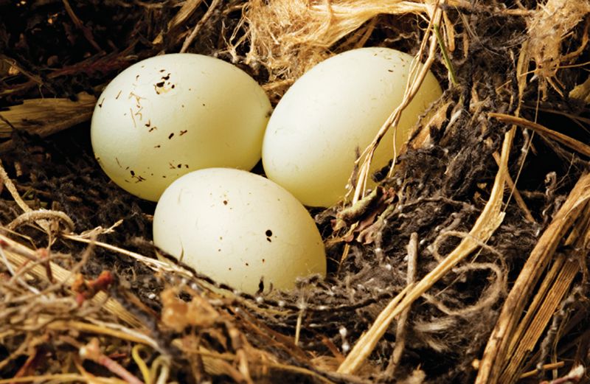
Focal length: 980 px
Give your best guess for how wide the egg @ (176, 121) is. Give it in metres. 0.014 m
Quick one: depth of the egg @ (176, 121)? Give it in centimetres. 11.7 cm
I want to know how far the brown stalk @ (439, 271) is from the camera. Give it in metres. 0.097 m
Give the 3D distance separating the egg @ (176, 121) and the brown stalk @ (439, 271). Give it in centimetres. 3.8 cm
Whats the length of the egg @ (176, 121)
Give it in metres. 0.022 m
